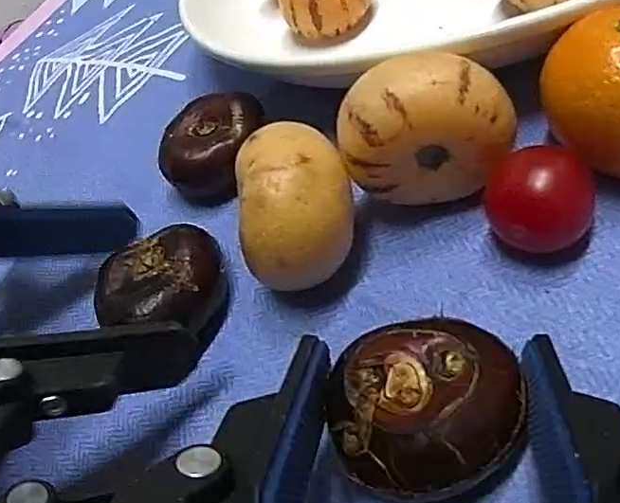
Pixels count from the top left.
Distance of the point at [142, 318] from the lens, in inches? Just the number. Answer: 6.1
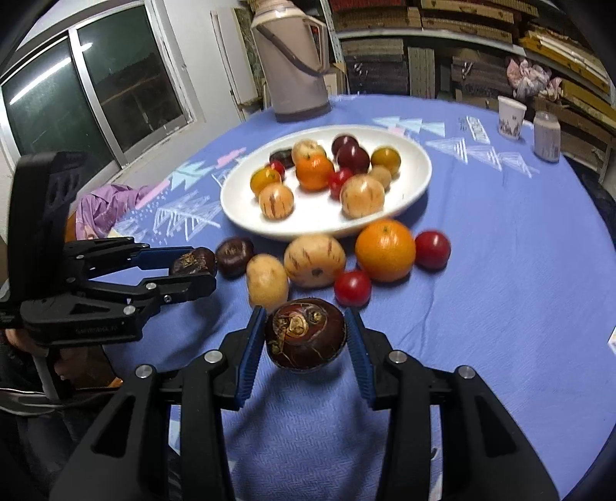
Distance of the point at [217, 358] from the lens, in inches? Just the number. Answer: 3.0
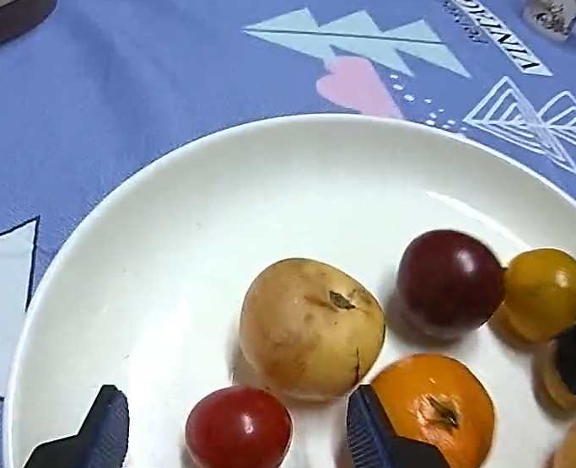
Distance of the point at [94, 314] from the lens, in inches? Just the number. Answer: 6.4
